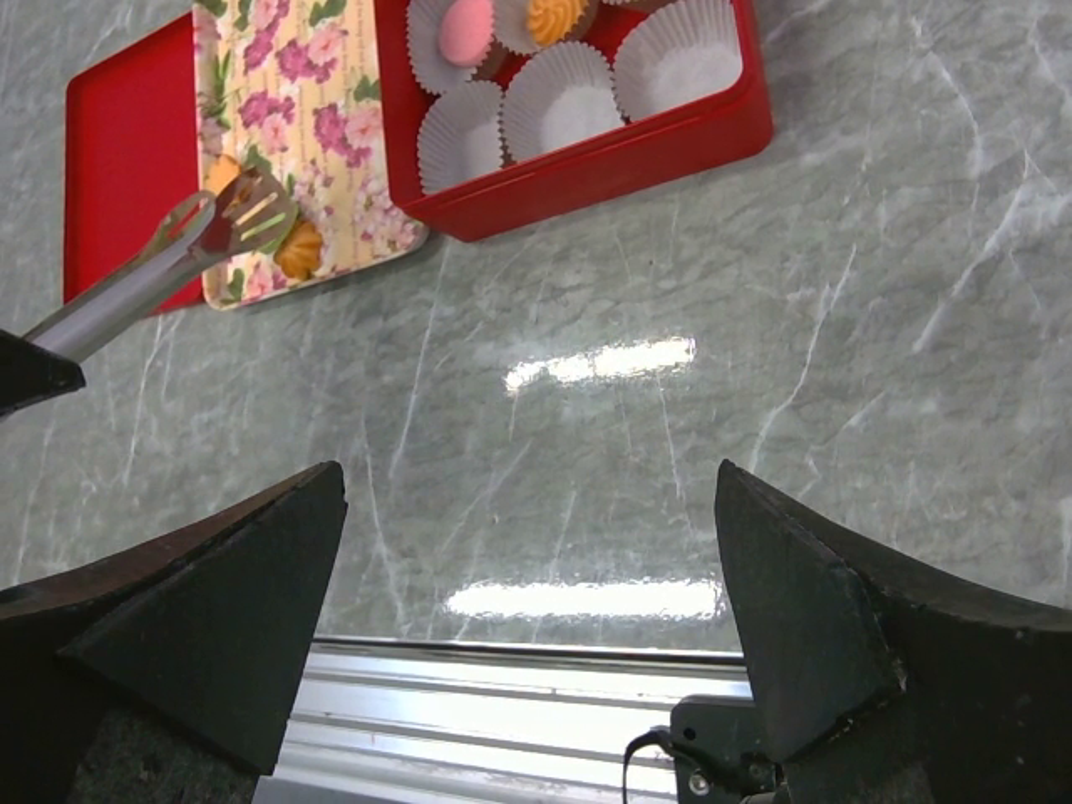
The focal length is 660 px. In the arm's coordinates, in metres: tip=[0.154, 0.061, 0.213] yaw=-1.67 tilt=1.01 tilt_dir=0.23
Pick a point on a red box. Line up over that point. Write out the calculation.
Red box: pixel (716, 129)
Going straight down, the gripper lands at: (733, 455)
Error right in the image ≈ 0.003 m
Error up in the image ≈ 0.154 m
Image right, in the arm's axes = (cos(yaw), sin(yaw)) = (cos(-1.67), sin(-1.67)) = (-0.099, -0.995)
Image up, in the arm's axes = (-sin(yaw), cos(yaw)) = (0.995, -0.099)
Move = error right · image right + error up · image up = 0.003 · (-0.099, -0.995) + 0.154 · (0.995, -0.099) = (0.153, -0.018) m
Target = tip + move = (0.154, 0.061) + (0.153, -0.018) = (0.307, 0.043) m
Distance to move = √(0.153² + (-0.018)²) = 0.154 m
Already lined up (within 0.02 m)? 0.154 ≥ 0.02, so no
